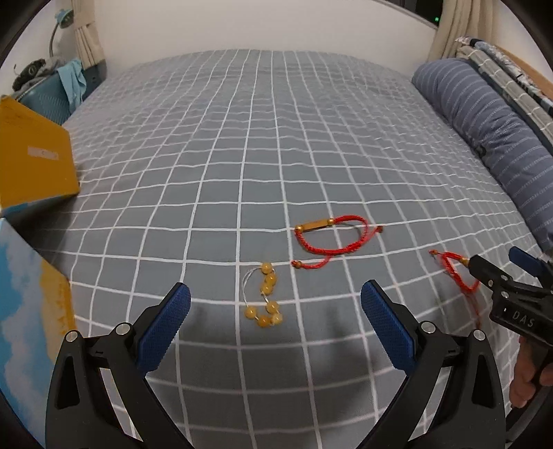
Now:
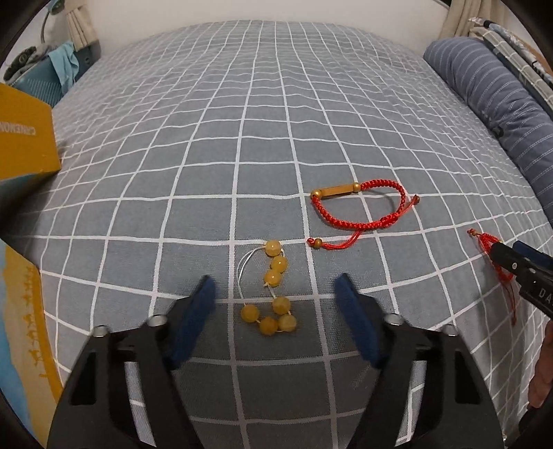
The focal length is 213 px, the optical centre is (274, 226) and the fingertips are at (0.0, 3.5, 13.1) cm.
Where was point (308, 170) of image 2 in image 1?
[294, 208]
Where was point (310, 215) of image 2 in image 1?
[294, 243]
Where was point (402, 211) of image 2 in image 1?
[366, 239]
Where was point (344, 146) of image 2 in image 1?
[325, 186]
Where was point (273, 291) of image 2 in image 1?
[266, 297]
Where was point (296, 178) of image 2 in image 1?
[284, 215]
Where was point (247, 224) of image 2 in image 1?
[248, 251]
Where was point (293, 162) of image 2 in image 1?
[283, 202]
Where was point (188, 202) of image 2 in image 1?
[204, 233]
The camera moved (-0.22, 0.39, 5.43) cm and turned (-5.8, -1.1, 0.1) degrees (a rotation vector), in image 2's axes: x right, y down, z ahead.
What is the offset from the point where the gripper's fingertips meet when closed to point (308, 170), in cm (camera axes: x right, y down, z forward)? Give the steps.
In image 1: (294, 208)
Lens distortion: too large to triangulate
Depth by eye ≈ 16.8 cm
Right of the camera ≈ 2.8 cm
Down from the camera ≈ -4.6 cm
Offset = (right, down, depth) - fingertips = (2.8, -4.6, 16.8) - (0.0, 3.5, 13.1) = (2.8, -8.1, 3.7) cm
Is that point where the fingertips would close? no
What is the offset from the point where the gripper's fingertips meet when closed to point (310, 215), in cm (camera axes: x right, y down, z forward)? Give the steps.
In image 1: (294, 243)
Lens distortion: small
With the camera's turn undone = (294, 243) rotated by (5.8, 1.1, -0.1) degrees = (298, 221)
Parallax in x = 298 - 310 = -12 px
Pixels from centre = 298 - 274 = 24 px
Depth = (focal length * move right - pixels from centre * move ahead) / parallax = (213 * (-0.22) - 24 * 5.43) / (-12) = (-46.86 - 130.32) / (-12) = -177.18 / (-12) = 14.8 cm
Right of the camera = (x - centre x) * depth / focal length = (310 - 274) * 14.8 / 213 = 2.5 cm
Down from the camera = (y - centre y) * depth / focal length = (215 - 226) * 14.8 / 213 = -0.8 cm
Offset = (right, down, depth) - fingertips = (2.5, -0.8, 14.8) - (0.0, 3.5, 13.1) = (2.5, -4.3, 1.7) cm
Is that point where the fingertips would close? no
